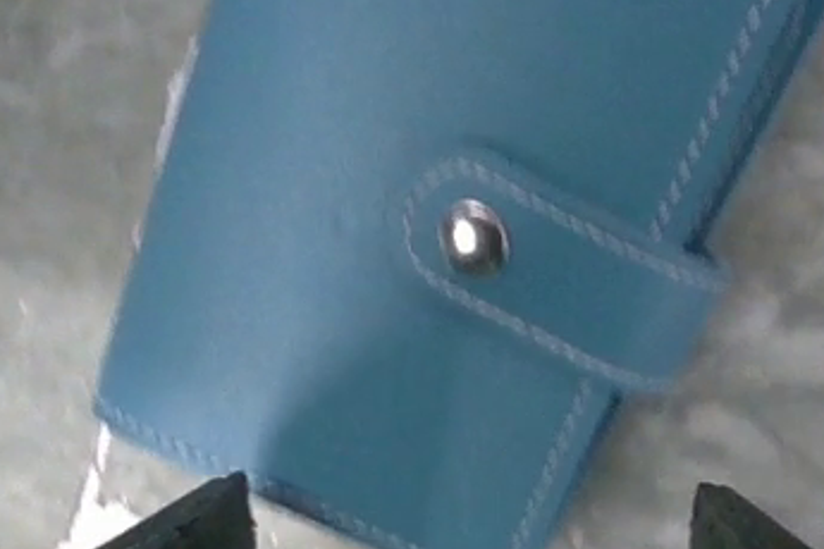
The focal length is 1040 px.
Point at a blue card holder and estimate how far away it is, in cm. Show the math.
Location: (519, 10)
Edges: (192, 81), (724, 274)
Apparent size = √((724 - 192)² + (274 - 81)²) = 566 px
Actual size ≈ 7.7 cm
Distance = focal length · actual size / apparent size = 1040 · 7.7 / 566 = 14.1 cm
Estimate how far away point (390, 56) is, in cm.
13.5
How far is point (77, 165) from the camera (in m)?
0.168
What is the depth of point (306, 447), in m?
0.154
